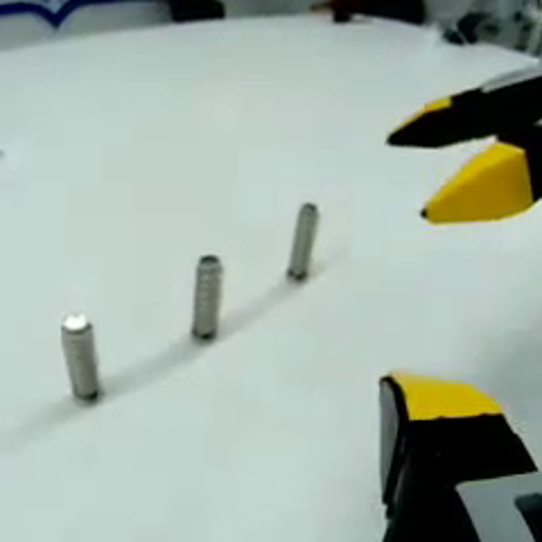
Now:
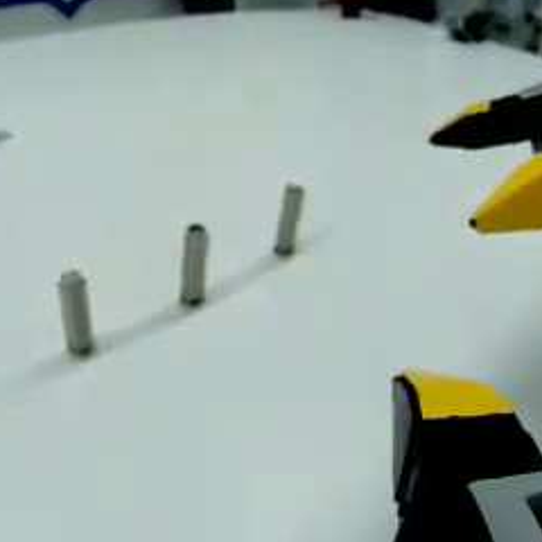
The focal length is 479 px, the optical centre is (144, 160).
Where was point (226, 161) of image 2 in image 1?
[229, 178]
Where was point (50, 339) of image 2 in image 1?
[54, 384]
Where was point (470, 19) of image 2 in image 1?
[463, 21]
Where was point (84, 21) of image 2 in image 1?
[72, 31]
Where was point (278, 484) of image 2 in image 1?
[306, 529]
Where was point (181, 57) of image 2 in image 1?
[174, 68]
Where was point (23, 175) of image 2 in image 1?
[16, 198]
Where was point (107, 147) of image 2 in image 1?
[103, 166]
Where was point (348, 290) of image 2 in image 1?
[365, 315]
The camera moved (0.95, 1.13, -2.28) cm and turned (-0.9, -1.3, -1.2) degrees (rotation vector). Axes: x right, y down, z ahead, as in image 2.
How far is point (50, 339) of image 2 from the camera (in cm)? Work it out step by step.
Same point in image 1: (54, 384)
Lens distortion: too large to triangulate
Depth by eye ≈ 27.3 cm
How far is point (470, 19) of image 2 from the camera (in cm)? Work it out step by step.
Same point in image 1: (463, 21)
Lens distortion: too large to triangulate
Depth by eye ≈ 122.6 cm
